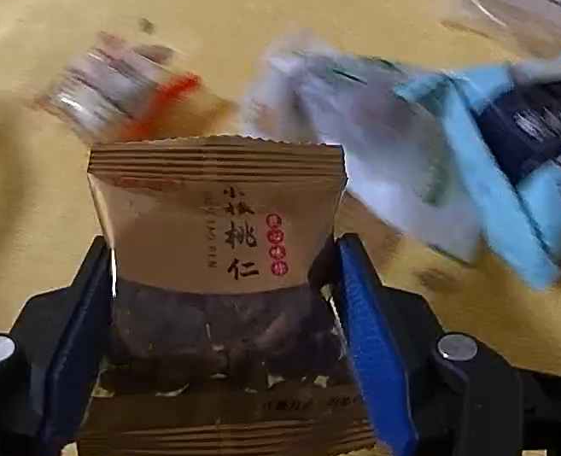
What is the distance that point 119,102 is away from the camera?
206 mm

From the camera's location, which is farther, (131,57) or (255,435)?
(131,57)

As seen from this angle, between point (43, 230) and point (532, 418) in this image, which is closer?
point (532, 418)

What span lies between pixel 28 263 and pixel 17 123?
88 millimetres

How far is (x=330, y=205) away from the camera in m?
0.12

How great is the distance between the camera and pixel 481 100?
139 mm

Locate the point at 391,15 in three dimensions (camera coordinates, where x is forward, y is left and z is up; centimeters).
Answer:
(23.1, -5.5, 9.8)

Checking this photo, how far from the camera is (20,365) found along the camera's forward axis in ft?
0.26

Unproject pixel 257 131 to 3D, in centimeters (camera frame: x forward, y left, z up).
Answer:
(18.0, 0.8, 3.4)

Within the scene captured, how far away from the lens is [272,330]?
0.11 metres

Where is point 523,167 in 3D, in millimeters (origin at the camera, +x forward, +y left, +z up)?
(132, -66, 13)

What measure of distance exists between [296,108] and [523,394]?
129 mm

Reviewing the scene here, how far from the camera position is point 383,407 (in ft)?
0.28

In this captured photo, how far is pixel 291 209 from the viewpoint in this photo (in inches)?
4.55

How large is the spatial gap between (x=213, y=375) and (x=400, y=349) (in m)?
0.04

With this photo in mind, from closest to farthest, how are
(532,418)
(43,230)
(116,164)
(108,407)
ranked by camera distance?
(532,418) → (108,407) → (116,164) → (43,230)

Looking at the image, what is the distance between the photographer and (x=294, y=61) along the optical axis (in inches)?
7.08

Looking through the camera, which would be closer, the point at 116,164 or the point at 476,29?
the point at 116,164

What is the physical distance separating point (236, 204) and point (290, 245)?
0.050 ft

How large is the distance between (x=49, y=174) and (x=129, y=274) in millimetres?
139

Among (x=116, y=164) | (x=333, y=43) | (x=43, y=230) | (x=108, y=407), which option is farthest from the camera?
(x=333, y=43)

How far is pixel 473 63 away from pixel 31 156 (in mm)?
206

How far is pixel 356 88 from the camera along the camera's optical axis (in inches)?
6.62
